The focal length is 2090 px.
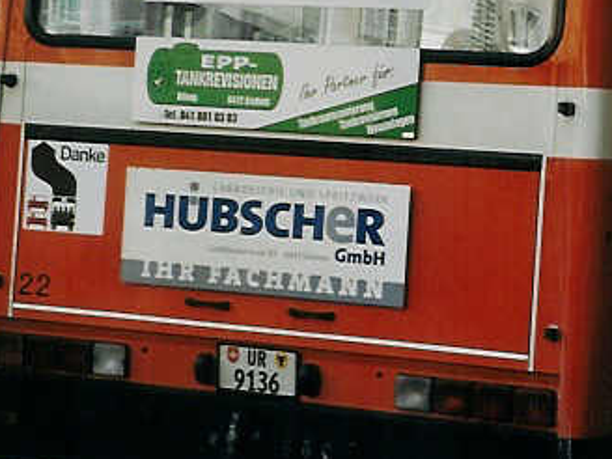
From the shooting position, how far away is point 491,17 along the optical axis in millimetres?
6620

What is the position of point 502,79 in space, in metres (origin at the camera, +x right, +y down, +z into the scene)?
(0.62, -0.47, 6.57)

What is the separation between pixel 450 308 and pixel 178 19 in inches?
55.4

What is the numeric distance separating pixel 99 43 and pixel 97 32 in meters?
0.04

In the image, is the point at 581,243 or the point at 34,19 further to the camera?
the point at 34,19

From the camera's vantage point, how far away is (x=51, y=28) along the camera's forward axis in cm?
751

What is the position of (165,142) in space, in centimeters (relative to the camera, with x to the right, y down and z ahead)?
(-48, -30, 718)

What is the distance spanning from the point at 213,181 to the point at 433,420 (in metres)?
1.12

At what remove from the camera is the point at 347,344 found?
681 centimetres

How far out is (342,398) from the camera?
6.81 metres

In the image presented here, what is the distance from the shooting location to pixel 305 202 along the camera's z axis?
22.6 ft

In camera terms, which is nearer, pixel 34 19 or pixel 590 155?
pixel 590 155

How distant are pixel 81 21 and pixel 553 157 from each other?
1885mm

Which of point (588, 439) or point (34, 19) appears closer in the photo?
point (588, 439)

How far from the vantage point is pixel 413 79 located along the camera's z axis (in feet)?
22.0

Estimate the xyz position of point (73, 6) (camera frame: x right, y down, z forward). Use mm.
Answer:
(-817, -787, 7436)

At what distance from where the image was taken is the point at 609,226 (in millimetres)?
6466

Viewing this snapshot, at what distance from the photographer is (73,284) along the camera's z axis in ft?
24.1

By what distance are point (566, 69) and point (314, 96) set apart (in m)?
0.88

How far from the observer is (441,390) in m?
6.64

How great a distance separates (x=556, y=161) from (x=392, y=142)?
0.58 meters
